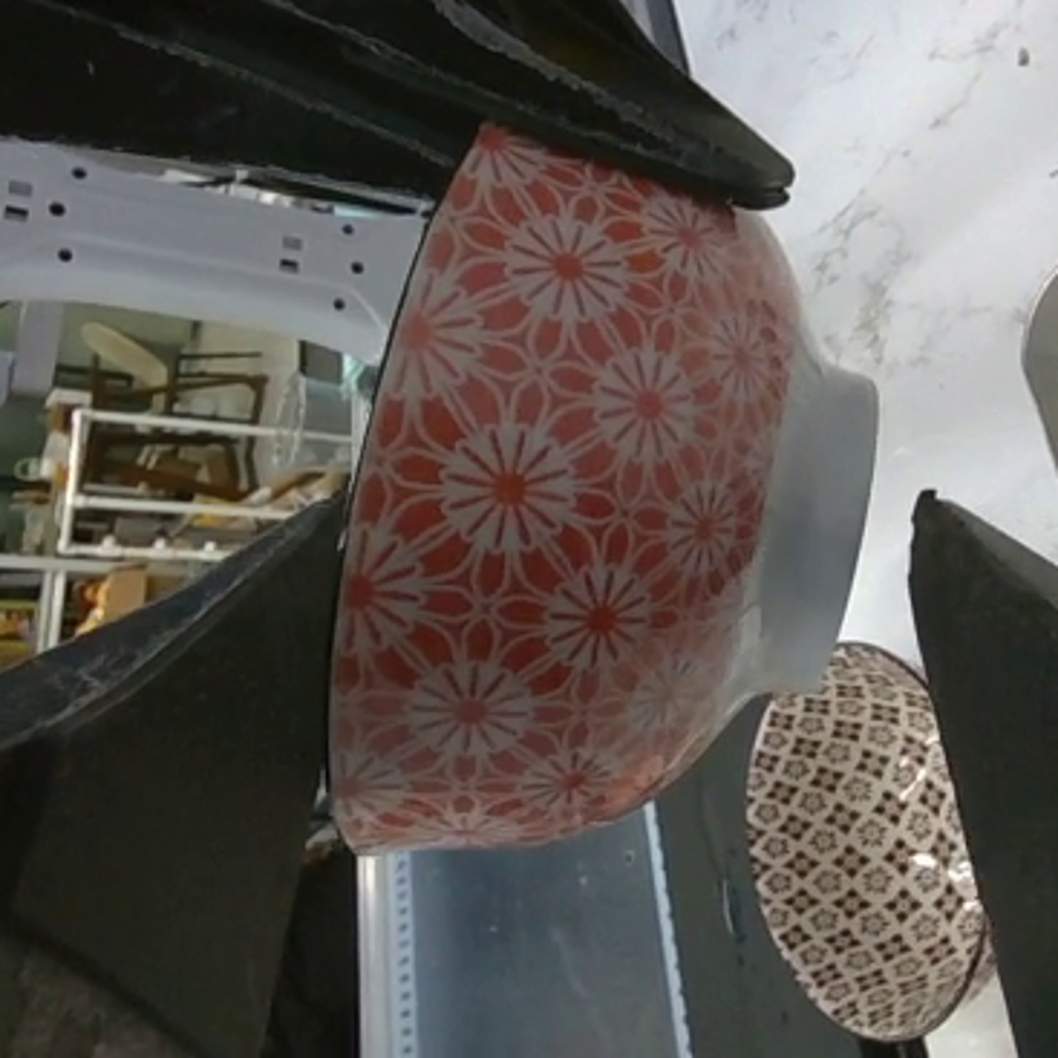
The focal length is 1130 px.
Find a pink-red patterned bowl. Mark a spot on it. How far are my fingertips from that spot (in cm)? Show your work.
Where the fingertips would meet: at (631, 526), depth ≈ 14.9 cm
Pink-red patterned bowl: at (609, 494), depth ≈ 12.3 cm
Ahead = object depth - fingertip depth = 12.3 - 14.9 = -2.6 cm
Right of the fingertips ≈ -0.2 cm
Down from the fingertips ≈ -0.7 cm
Straight-line distance = sqrt(ahead^2 + right^2 + down^2) = sqrt((-2.6)^2 + (-0.2)^2 + (-0.7)^2) = 2.7 cm
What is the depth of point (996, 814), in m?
0.11
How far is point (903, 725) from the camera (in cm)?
39.3
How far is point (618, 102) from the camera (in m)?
0.14
